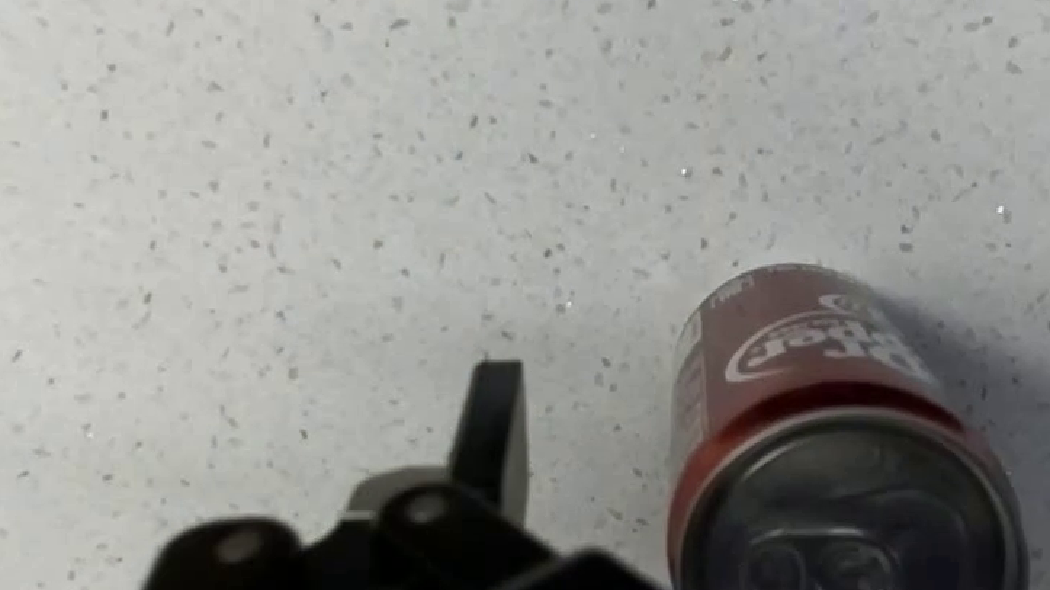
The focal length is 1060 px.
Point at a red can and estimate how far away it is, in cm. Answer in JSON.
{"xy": [843, 526], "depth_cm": 16.5}
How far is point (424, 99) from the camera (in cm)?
25.4
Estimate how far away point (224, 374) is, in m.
0.27
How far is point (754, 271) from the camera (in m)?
0.25
